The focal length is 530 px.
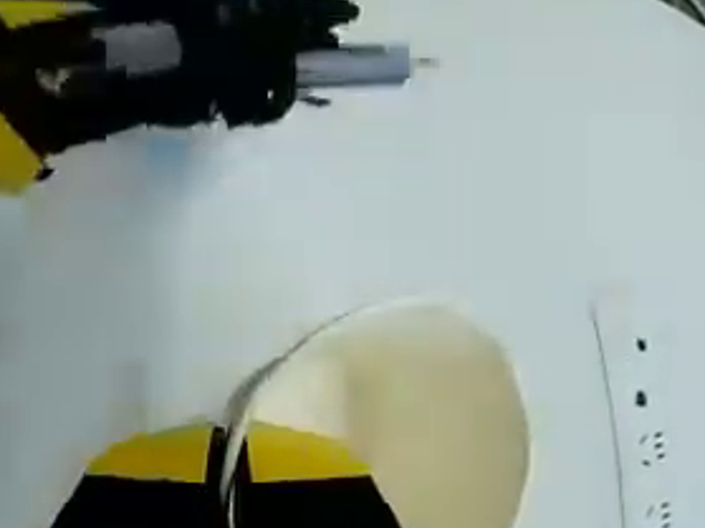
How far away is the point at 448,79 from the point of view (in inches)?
12.89

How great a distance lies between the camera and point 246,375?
0.655ft

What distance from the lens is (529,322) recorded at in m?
0.261

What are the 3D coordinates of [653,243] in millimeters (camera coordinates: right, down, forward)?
(214, -5, 333)

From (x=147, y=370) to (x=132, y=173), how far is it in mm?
90

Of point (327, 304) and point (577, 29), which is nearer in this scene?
point (327, 304)

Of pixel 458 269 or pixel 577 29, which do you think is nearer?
pixel 458 269

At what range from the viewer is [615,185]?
1.130ft

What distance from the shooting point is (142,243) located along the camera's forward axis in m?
0.206

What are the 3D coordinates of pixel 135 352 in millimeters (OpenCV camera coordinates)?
(-79, 35, 187)

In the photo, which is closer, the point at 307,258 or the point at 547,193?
the point at 307,258

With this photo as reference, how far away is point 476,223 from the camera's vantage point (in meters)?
0.277

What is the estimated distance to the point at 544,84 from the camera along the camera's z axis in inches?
14.54

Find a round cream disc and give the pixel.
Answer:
(428,405)

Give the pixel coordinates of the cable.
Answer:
(360, 66)

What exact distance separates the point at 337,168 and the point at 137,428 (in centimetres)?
15.4

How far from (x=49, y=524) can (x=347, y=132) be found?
0.228 metres

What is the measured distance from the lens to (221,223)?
224mm

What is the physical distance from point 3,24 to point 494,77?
334 mm
